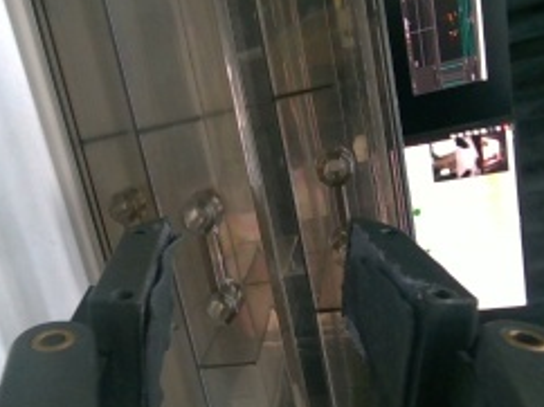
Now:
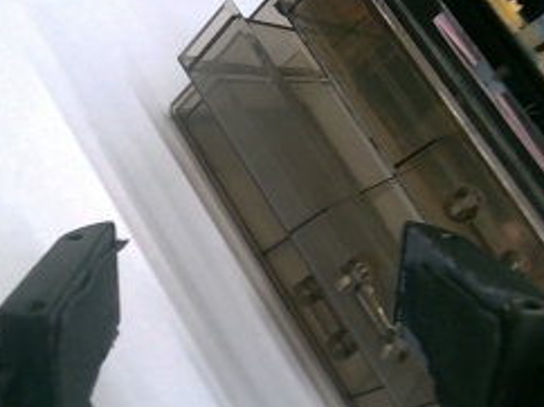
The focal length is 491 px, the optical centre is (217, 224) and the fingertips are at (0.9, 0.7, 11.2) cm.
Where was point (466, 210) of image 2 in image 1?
[338, 174]
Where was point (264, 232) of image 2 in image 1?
[94, 116]
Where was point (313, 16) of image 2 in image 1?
out of view
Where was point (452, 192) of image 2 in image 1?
[327, 151]
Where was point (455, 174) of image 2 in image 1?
[331, 133]
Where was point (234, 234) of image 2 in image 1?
[50, 104]
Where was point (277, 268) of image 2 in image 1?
[94, 166]
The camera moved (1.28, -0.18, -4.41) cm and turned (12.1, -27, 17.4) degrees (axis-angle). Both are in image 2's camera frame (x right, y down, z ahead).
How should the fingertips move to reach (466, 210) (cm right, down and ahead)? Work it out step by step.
Match in image 1: (338, 174)
Lens distortion: small
With the camera's turn undone = (338, 174) rotated by (-12.1, 27, -17.4) degrees = (624, 194)
Disparity in x = 624 - 466 = 158 px
Pixels from centre = 624 - 217 = 407 px
Depth = (focal length · move right - pixels from centre · move ahead) / disparity = (491 · 1.28 - 407 · (-4.41)) / 158 = (628.48 - (-1794.87)) / 158 = 2423.35 / 158 = 15.3 cm
Right of the camera = (x - centre x) · depth / focal length = (466 - 217) · 15.3 / 491 = 7.8 cm
Down from the camera = (y - centre y) · depth / focal length = (210 - 224) · 15.3 / 491 = -0.4 cm
Offset = (right, down, depth) - fingertips = (7.8, -0.4, 15.3) - (0.9, 0.7, 11.2) = (6.9, -1.1, 4.1) cm
If I closed now, would that point be between the fingertips? no
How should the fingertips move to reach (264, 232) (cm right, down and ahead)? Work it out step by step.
Match in image 1: (94, 116)
Lens distortion: small
With the camera's turn undone = (94, 116) rotated by (-12.1, 27, -17.4) degrees = (317, 228)
Disparity in x = 317 - 264 = 53 px
Pixels from centre = 317 - 217 = 100 px
Depth = (focal length · move right - pixels from centre · move ahead) / disparity = (491 · 1.28 - 100 · (-4.41)) / 53 = (628.48 - (-441)) / 53 = 1069.48 / 53 = 20.2 cm
Right of the camera = (x - centre x) · depth / focal length = (264 - 217) · 20.2 / 491 = 1.9 cm
Down from the camera = (y - centre y) · depth / focal length = (232 - 224) · 20.2 / 491 = 0.3 cm
Offset = (right, down, depth) - fingertips = (1.9, 0.3, 20.2) - (0.9, 0.7, 11.2) = (1.0, -0.4, 9.0) cm
If I closed now, would that point be between the fingertips? no
